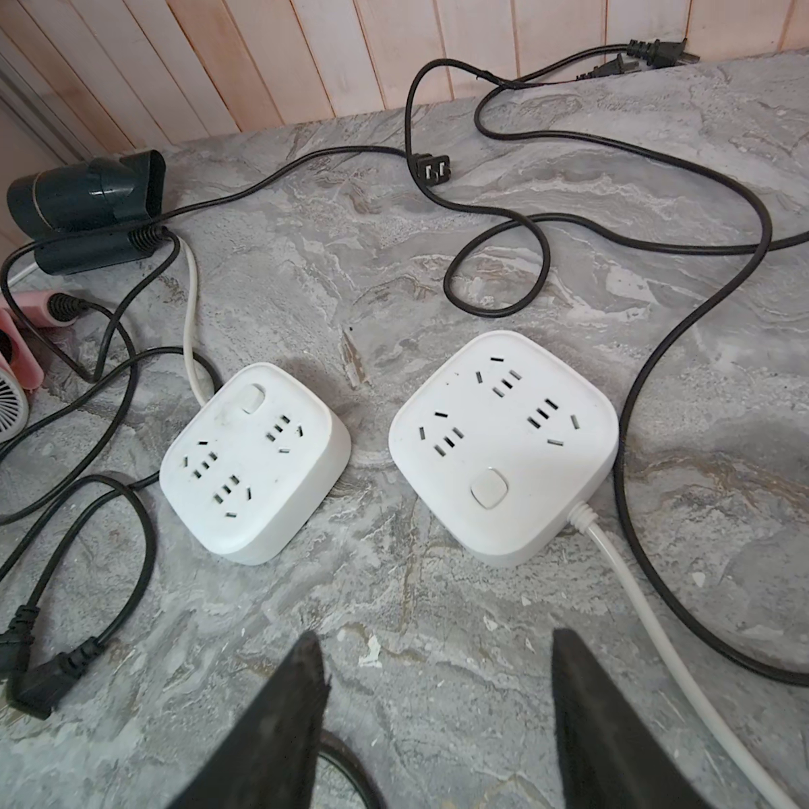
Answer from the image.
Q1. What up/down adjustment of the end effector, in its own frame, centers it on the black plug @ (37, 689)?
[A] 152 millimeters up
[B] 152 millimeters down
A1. B

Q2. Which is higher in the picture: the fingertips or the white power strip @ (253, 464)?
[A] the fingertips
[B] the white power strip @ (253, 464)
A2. B

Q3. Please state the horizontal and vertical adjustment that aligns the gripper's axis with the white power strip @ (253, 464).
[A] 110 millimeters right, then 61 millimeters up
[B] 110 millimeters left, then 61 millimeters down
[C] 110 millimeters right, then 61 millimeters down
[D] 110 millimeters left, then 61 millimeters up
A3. B

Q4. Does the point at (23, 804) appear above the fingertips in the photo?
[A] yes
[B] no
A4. B

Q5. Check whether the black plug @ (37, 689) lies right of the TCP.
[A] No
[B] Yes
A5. A

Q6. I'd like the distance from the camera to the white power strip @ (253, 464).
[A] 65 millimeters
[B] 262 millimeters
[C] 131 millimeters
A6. B

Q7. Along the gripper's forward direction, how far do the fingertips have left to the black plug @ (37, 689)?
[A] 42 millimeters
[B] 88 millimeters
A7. B

